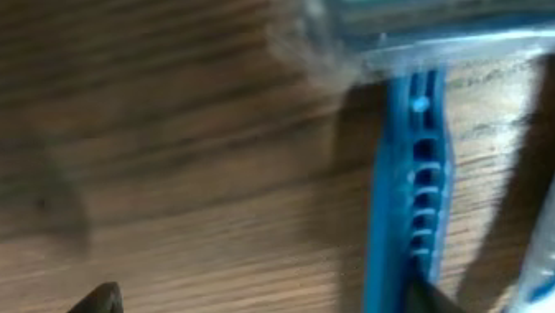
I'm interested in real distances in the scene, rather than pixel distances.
straight-line distance the spot at column 50, row 205 to the spot at column 249, row 282 ... 0.04 m
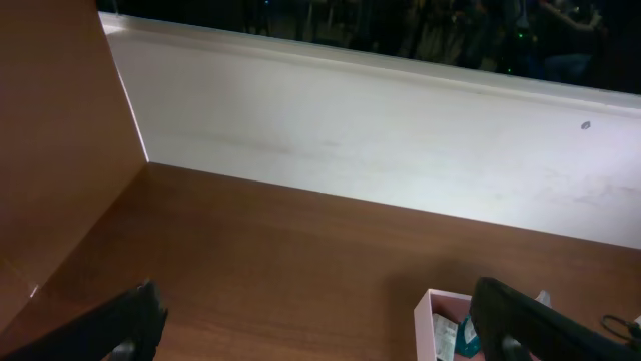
straight-line distance the spot at column 30, row 288 to the spot at column 118, row 215 ... 0.22 m
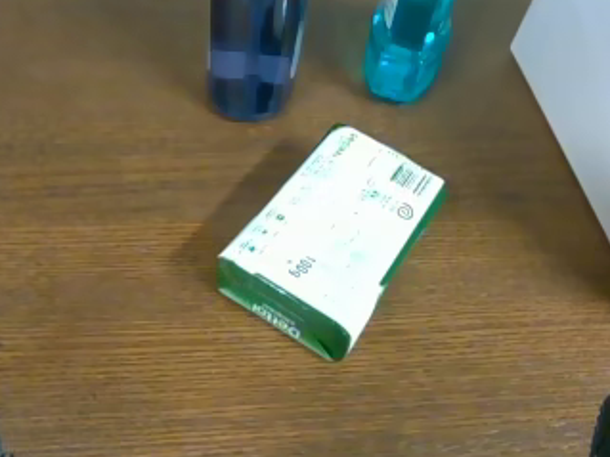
straight-line distance the spot at column 576, row 276 to the spot at column 479, row 299 ... 0.05 m
